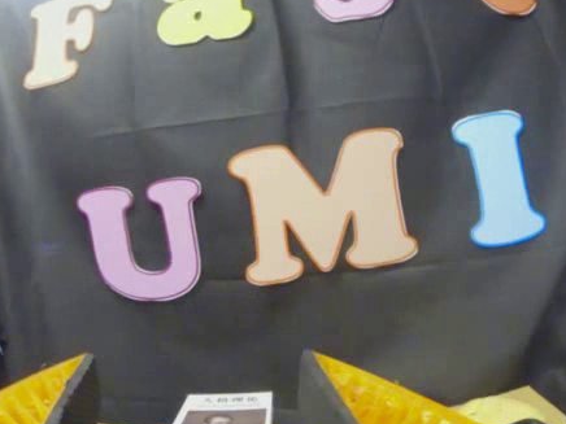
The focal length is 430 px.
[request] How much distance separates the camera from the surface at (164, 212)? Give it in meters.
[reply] It's roughly 0.920 meters from the lens.
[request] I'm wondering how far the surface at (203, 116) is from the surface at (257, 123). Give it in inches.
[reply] It's about 5.0 inches.
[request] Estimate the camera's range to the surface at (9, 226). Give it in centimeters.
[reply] Estimated at 91.8 centimeters.
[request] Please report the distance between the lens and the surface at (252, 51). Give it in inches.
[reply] About 35.4 inches.
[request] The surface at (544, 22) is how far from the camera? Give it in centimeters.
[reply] Around 76.7 centimeters.
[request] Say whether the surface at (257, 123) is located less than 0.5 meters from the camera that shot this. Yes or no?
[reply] no
